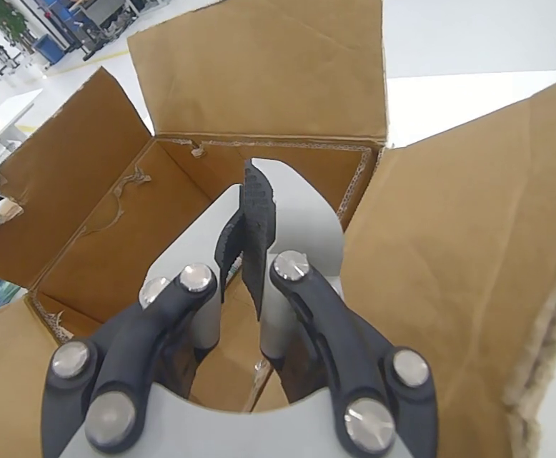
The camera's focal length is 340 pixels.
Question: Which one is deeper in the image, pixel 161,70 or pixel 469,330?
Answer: pixel 161,70

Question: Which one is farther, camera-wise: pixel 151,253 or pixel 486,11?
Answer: pixel 486,11

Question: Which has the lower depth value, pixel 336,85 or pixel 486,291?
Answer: pixel 486,291

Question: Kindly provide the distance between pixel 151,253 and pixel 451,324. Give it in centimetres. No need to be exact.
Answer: 40

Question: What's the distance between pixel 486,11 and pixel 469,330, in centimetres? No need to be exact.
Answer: 178

